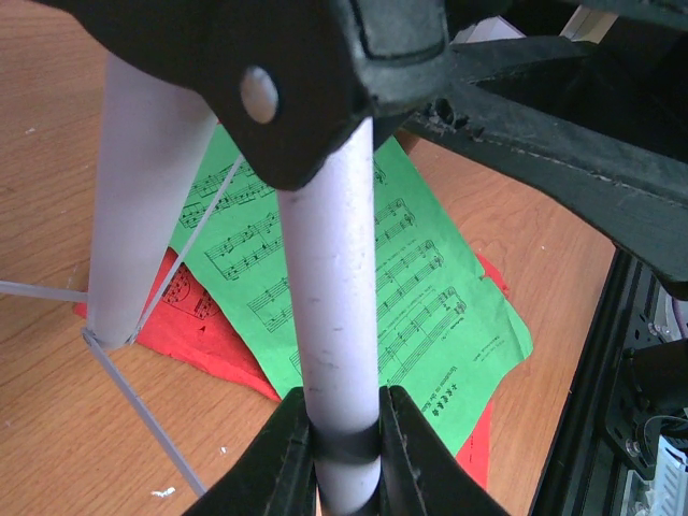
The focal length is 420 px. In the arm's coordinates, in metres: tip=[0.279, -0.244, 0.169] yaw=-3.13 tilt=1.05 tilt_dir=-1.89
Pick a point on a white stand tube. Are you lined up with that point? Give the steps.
White stand tube: pixel (328, 223)
Spot straight below the gripper: (195, 463)
Gap right in the picture ≈ -0.030 m (measured in the arm's xy plane; from this camera angle, the point appears right of the landing spot)
Gap up in the picture ≈ 0.012 m
Picture right, in the arm's axes = (cos(yaw), sin(yaw)) = (cos(-3.13), sin(-3.13)) = (-1.000, -0.012)
Picture up, in the arm's axes = (-sin(yaw), cos(yaw)) = (0.012, -1.000)
Move = gap right × picture right + gap up × picture up = -0.030 × (-1.000, -0.012) + 0.012 × (0.012, -1.000) = (0.030, -0.012) m
Target = tip + move = (0.279, -0.244) + (0.030, -0.012) = (0.309, -0.256) m
Length of the move = √(0.030² + (-0.012)²) = 0.032 m
Lined up (within 0.02 m)? 0.032 ≥ 0.02, so no
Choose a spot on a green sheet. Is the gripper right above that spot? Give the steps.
Green sheet: pixel (453, 335)
Spot straight below the gripper: (195, 463)
Gap right in the picture ≈ 0.187 m
Gap up in the picture ≈ 0.101 m
Picture right, in the arm's axes = (cos(yaw), sin(yaw)) = (cos(-3.13), sin(-3.13)) = (-1.000, -0.012)
Picture up, in the arm's axes = (-sin(yaw), cos(yaw)) = (0.012, -1.000)
Move = gap right × picture right + gap up × picture up = 0.187 × (-1.000, -0.012) + 0.101 × (0.012, -1.000) = (-0.186, -0.103) m
Target = tip + move = (0.279, -0.244) + (-0.186, -0.103) = (0.093, -0.347) m
Length of the move = √((-0.186)² + (-0.103)²) = 0.213 m
Lined up (within 0.02 m)? 0.213 ≥ 0.02, so no
